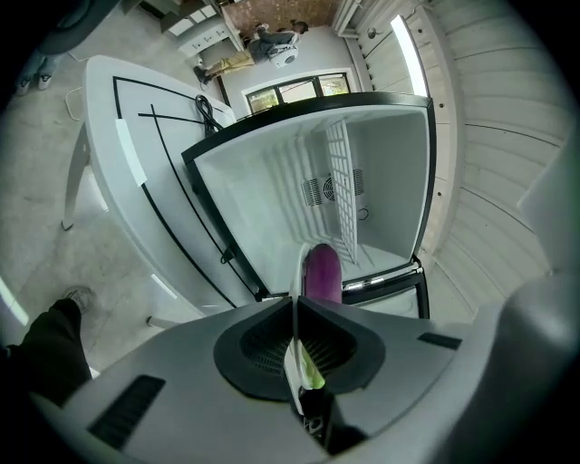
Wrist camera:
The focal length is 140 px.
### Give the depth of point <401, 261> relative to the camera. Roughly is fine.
0.33 meters

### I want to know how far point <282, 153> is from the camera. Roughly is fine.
0.37 meters

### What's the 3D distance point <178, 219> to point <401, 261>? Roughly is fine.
0.54 meters

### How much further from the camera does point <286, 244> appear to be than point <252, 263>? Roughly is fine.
0.22 meters

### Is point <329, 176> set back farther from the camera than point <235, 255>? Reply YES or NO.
YES

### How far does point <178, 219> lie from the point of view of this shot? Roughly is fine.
0.20 meters

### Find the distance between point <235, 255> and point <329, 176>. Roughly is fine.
0.35 meters

